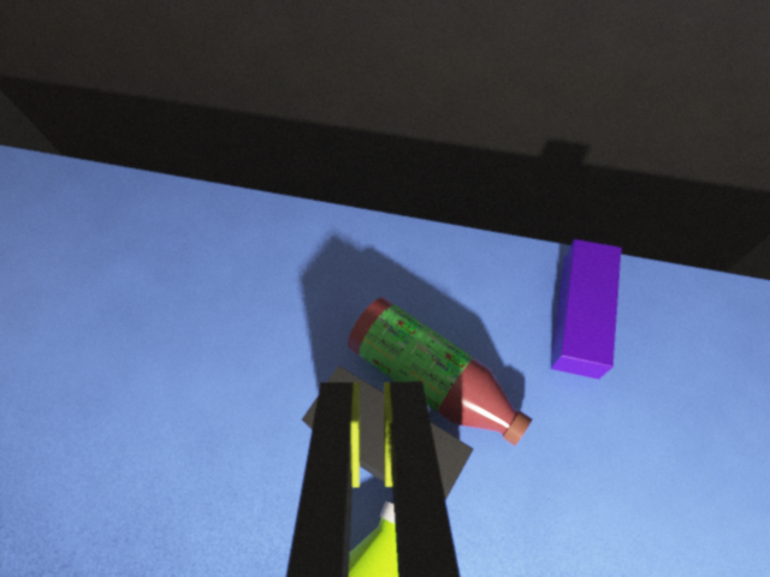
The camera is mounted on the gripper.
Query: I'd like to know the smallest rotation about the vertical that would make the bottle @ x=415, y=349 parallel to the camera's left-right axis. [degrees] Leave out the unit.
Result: 37
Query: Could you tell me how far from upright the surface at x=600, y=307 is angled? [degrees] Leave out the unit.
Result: 90
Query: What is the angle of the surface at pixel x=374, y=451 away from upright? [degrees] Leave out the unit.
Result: 90
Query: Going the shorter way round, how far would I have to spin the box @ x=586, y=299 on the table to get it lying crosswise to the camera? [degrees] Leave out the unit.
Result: 76
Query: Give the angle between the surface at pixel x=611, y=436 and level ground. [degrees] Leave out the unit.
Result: 0
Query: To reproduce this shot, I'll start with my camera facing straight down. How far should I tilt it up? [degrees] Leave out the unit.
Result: 26
